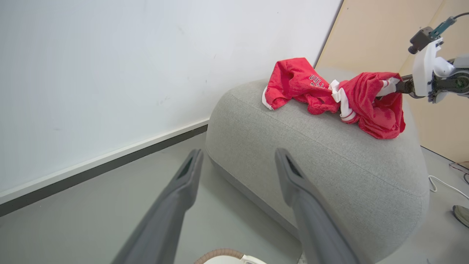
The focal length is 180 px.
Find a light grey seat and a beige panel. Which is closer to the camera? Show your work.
Light grey seat: at (314, 157), depth: about 38.4 cm
Beige panel: at (370, 33), depth: about 128.0 cm
Comparison: 38.4 < 128.0
Closer: light grey seat
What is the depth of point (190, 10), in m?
0.516
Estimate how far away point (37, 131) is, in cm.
38.6
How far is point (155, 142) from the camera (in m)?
0.663
